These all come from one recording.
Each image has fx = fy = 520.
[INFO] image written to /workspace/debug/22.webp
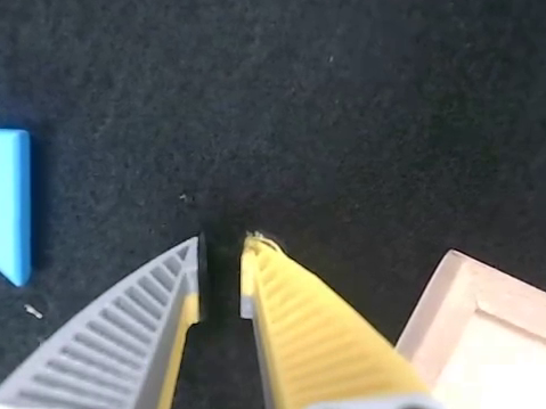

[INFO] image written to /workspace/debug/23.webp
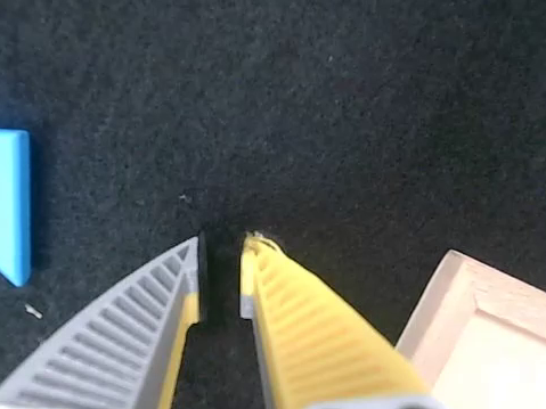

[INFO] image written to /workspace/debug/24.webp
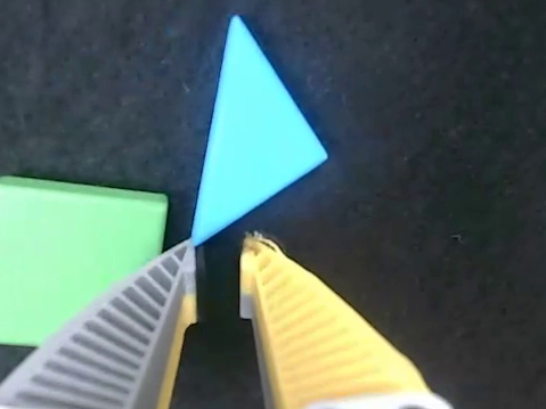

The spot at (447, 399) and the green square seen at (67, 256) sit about 10.3 centimeters from each other.
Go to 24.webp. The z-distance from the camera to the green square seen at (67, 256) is 10.6 centimeters.
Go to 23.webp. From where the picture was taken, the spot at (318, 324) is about 9.6 centimeters away.
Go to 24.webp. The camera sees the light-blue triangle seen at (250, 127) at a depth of 10.5 centimeters.
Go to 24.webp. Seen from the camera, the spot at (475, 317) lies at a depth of 13.7 centimeters.
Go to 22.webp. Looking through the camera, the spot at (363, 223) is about 13.2 centimeters away.
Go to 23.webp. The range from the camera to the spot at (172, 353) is 10.1 centimeters.
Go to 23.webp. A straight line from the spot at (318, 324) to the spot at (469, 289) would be 5.4 centimeters long.
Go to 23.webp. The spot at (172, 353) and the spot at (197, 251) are 2.4 centimeters apart.
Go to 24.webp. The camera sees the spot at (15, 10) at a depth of 9.7 centimeters.
